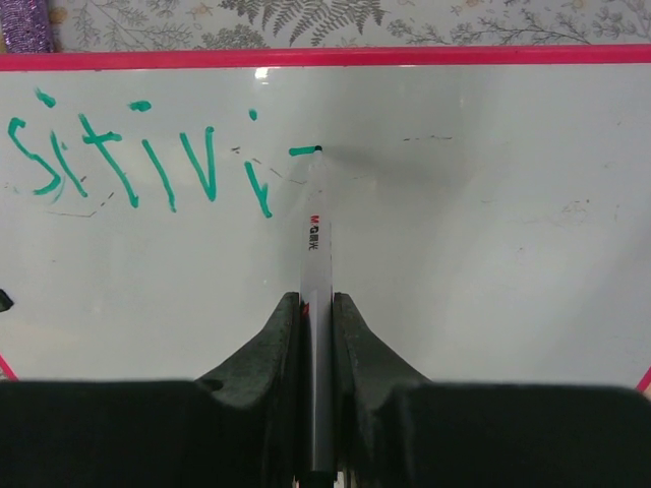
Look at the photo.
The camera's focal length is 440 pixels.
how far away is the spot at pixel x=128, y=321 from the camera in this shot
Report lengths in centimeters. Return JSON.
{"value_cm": 25.8}
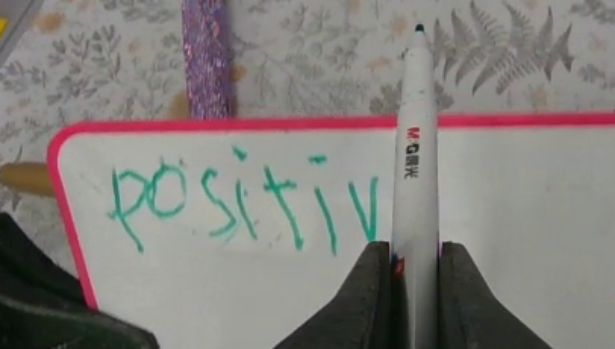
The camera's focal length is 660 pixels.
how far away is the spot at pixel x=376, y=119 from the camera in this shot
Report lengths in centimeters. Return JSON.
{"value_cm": 30.9}
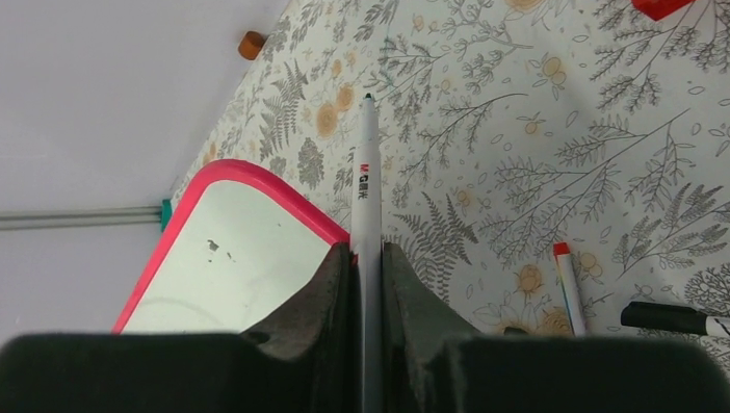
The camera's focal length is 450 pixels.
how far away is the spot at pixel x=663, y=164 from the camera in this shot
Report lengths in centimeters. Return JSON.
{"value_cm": 24.9}
